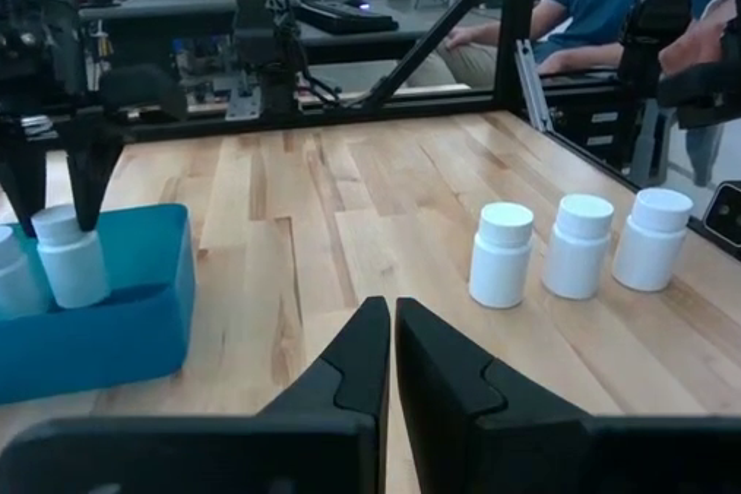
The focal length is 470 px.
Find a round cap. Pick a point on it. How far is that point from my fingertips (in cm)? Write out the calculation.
Where the fingertips would meet: at (393, 318), depth ≈ 11.0 cm
Round cap: at (506, 228), depth ≈ 31.9 cm
Forward = object depth - fingertip depth = 31.9 - 11.0 = 20.9 cm
Right of the fingertips ≈ 9.6 cm
Down from the fingertips ≈ -2.4 cm
Distance = √(forward² + right² + down²) = √(20.9² + 9.6² + (-2.4)²) = 23.1 cm
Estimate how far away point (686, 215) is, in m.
0.33
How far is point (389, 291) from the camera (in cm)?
37.3
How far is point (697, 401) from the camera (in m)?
0.28
